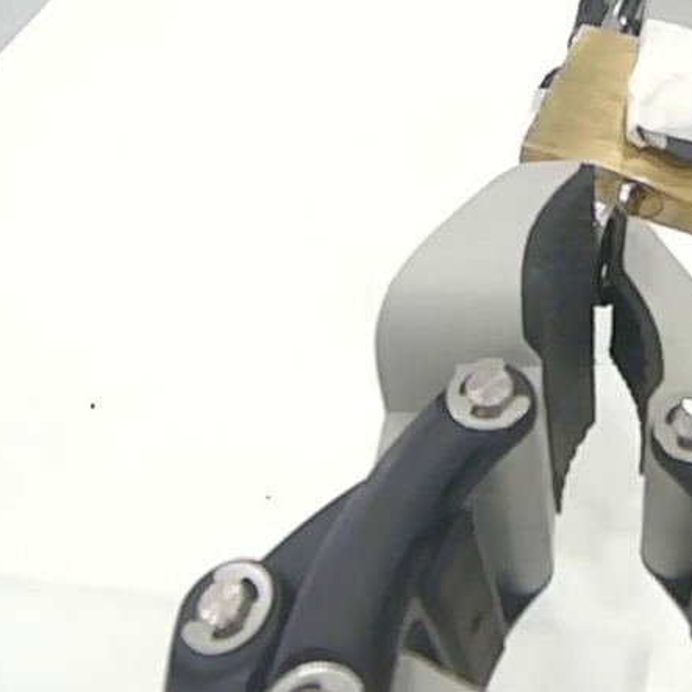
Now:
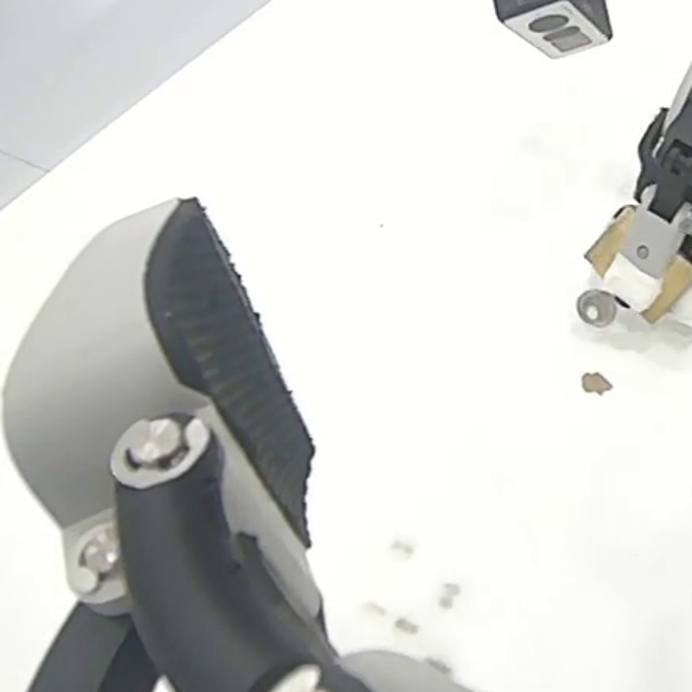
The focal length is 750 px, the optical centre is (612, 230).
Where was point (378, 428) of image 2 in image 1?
[112, 688]
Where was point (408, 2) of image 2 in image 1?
[100, 88]
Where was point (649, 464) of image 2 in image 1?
hidden
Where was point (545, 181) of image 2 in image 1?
[288, 293]
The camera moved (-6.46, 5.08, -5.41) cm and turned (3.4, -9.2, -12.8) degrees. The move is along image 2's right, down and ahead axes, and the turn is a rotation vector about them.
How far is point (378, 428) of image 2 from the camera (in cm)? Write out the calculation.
Match in image 1: (112, 688)
Lens distortion: too large to triangulate
Estimated depth ~ 32.0 cm
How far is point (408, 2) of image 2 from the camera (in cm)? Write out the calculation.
Match in image 1: (100, 88)
Lens distortion: too large to triangulate
Estimated depth ~ 55.6 cm
